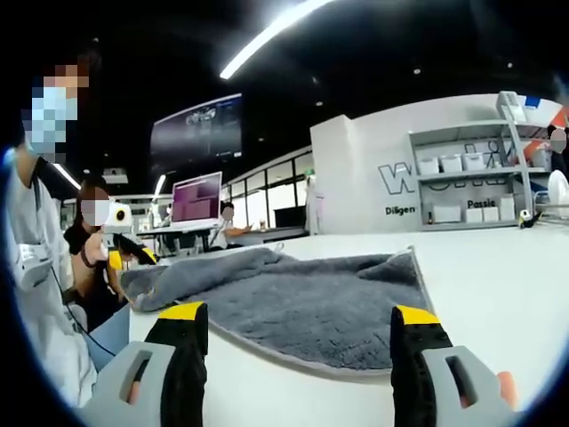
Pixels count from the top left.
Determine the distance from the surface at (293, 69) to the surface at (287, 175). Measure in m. Estimated: 2.82 m.
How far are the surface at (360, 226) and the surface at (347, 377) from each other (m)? Just about 2.84 m.
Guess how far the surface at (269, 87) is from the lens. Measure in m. Approximately 2.25 m.
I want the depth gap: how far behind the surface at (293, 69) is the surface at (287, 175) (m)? 2.68 m more distance.
